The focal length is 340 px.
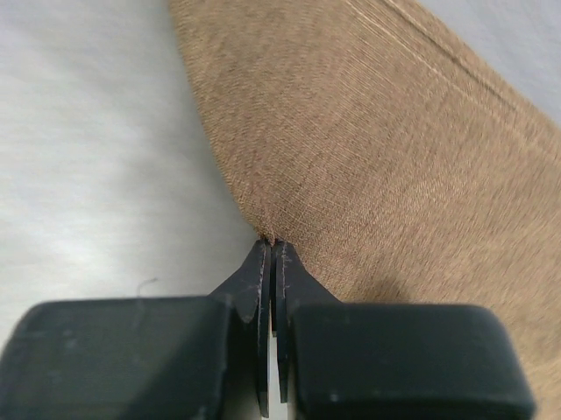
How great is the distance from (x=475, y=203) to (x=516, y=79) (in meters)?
0.065

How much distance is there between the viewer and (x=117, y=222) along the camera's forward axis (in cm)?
13.1

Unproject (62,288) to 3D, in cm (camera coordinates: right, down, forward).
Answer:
(-8.4, 3.0, 13.1)

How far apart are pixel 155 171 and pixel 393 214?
4.16 inches

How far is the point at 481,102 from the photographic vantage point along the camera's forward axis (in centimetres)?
16.0

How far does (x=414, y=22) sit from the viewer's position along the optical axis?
14.4 cm

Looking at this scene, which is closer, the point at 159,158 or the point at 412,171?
the point at 159,158

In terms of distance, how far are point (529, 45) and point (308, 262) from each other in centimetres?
15.2

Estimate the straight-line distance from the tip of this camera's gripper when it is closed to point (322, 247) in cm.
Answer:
2.2

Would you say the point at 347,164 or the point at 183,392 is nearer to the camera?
the point at 183,392

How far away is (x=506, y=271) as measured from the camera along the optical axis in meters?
0.181

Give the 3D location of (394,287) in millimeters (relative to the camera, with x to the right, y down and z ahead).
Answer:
(55, 39, 169)

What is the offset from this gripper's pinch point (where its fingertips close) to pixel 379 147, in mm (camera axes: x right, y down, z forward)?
(46, -46, 3)

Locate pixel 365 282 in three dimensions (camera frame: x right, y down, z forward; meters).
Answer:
(0.040, 0.035, 0.165)

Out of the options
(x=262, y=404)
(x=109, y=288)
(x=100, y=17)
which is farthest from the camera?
(x=109, y=288)

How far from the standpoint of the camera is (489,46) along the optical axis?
16.1 cm

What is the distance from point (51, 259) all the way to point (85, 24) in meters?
0.085

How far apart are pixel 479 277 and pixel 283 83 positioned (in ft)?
0.458

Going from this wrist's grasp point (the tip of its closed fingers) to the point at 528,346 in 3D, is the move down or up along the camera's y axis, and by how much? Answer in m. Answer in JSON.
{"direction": "down", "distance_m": 0.060}

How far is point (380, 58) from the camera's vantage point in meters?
0.144

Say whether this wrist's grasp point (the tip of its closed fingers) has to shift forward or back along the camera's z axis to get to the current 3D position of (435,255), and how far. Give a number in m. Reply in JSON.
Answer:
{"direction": "forward", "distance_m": 0.020}

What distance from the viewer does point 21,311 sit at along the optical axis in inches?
5.06

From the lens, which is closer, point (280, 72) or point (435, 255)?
point (280, 72)

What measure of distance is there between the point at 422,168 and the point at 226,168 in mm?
90

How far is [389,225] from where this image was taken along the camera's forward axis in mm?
161

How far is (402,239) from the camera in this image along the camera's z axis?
0.537ft

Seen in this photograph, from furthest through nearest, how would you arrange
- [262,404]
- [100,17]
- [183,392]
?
[100,17] → [262,404] → [183,392]
